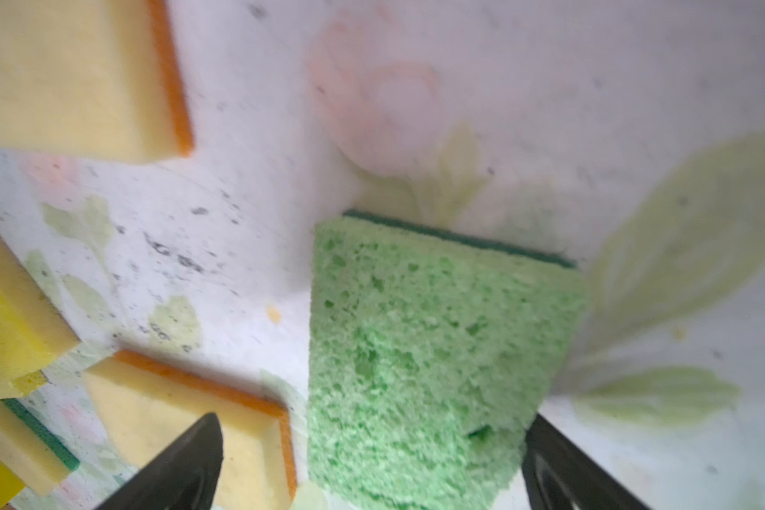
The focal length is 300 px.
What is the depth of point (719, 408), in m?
0.09
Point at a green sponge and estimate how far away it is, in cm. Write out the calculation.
Pixel: (442, 324)
Endpoints: (310, 355), (546, 391)
Span in the image = sqrt((546 - 310)^2 + (391 - 355)^2) = 239 px
True span: about 6.9 cm
Distance = focal length * true span / span in the image = 300 * 6.9 / 239 = 8.7 cm
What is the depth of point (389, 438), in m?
0.10
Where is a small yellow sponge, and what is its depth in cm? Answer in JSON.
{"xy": [29, 329], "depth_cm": 17.3}
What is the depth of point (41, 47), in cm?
8.7
